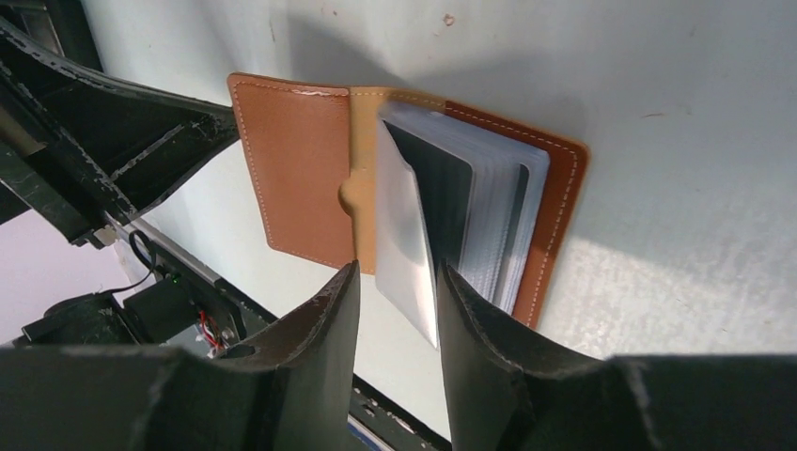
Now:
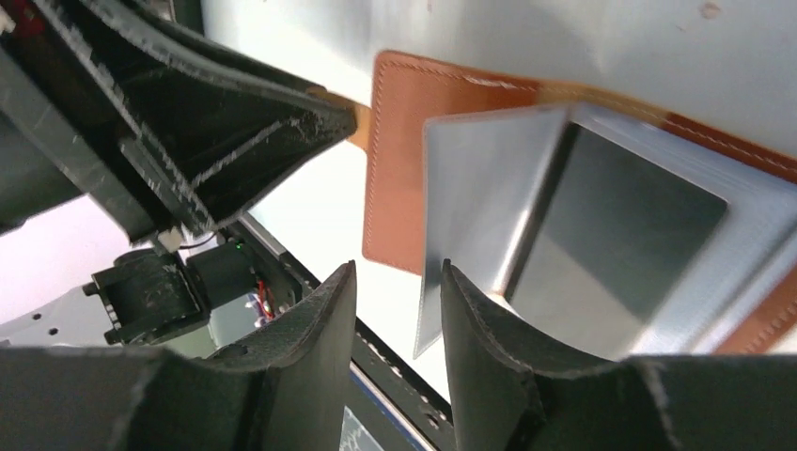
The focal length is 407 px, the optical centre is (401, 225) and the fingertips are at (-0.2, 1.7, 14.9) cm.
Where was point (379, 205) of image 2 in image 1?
[268, 199]
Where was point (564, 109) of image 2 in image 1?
[374, 108]
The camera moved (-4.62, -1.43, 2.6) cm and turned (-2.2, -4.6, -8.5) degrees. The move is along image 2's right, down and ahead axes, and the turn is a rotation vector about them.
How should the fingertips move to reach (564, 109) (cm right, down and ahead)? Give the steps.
In image 1: (374, 108)
Lens distortion: small
Corrected for the turn = (374, 108) rotated by (2.2, 4.6, 8.5) degrees = (425, 91)
Parallax in x = 425 − 564 = -139 px
Pixels from centre = 425 − 401 = 24 px
Depth = (focal length × move right − pixels from centre × move ahead) / parallax = (407 × (-4.62) − 24 × 2.6) / (-139) = (-1880.34 − 62.4) / (-139) = -1942.74 / (-139) = 14.0 cm
Right of the camera = (x − centre x) × depth / focal length = (564 − 401) × 14.0 / 407 = 5.6 cm
Down from the camera = (y − centre y) × depth / focal length = (109 − 225) × 14.0 / 407 = -4.0 cm
Offset = (right, down, depth) − fingertips = (5.6, -4.0, 14.0) − (-0.2, 1.7, 14.9) = (5.8, -5.7, -0.9) cm
Between the fingers? no
